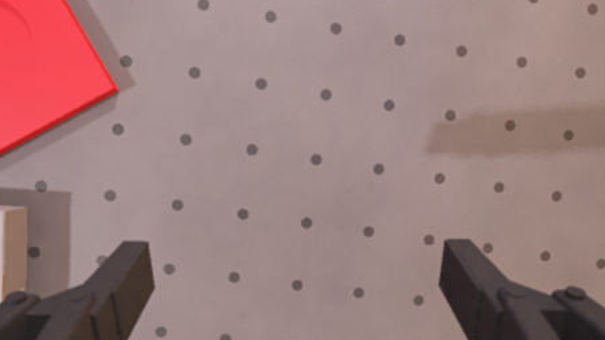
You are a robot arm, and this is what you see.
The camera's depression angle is 85 degrees.
